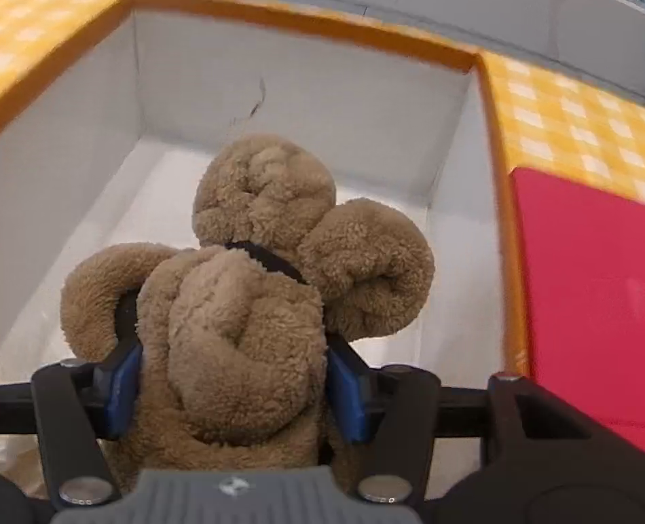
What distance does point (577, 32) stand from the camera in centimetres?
140.9

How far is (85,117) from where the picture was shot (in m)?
0.251

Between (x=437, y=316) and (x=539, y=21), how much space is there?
1.562m

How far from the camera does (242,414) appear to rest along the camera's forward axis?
0.093 meters

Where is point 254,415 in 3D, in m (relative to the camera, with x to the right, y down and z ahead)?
(-0.012, 0.029, 0.093)

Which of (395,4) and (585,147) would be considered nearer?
(585,147)

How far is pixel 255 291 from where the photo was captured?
104 millimetres

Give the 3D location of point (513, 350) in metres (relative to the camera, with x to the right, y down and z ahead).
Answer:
(0.059, 0.027, 0.148)

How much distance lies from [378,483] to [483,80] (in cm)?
23.3

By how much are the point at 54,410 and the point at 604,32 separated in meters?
1.808

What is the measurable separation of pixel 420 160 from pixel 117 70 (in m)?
0.191

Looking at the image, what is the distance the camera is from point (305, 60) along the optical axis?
10.70 inches

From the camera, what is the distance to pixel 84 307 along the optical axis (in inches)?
4.48

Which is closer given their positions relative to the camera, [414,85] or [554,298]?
[554,298]

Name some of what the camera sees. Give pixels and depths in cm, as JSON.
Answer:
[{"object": "red flat box", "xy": [626, 309], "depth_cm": 16.1}, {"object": "brown plush toy", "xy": [246, 282], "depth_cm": 10.2}]

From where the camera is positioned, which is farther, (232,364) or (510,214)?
(510,214)

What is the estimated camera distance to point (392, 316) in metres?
0.128

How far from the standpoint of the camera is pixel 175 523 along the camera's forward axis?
0.176 feet
